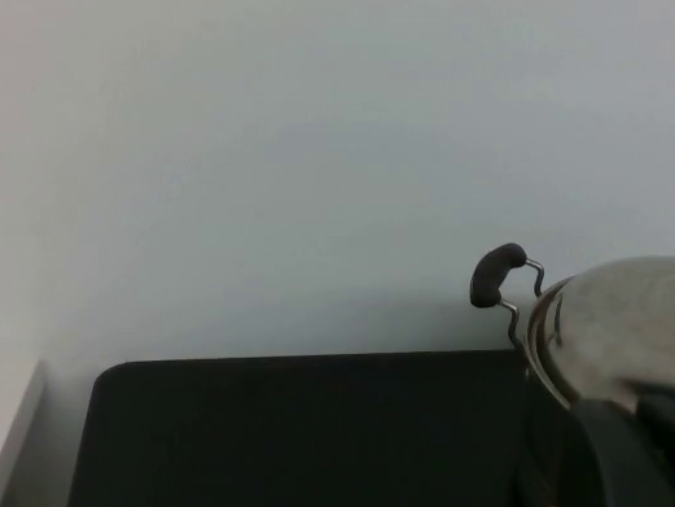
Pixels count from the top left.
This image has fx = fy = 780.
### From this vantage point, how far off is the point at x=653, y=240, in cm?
70.7 cm

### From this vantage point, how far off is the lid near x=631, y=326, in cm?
48.7 cm

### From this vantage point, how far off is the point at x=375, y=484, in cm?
58.0 cm

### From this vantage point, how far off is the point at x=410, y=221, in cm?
67.4 cm

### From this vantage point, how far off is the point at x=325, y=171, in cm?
64.3 cm

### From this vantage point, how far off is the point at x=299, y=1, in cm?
57.2 cm

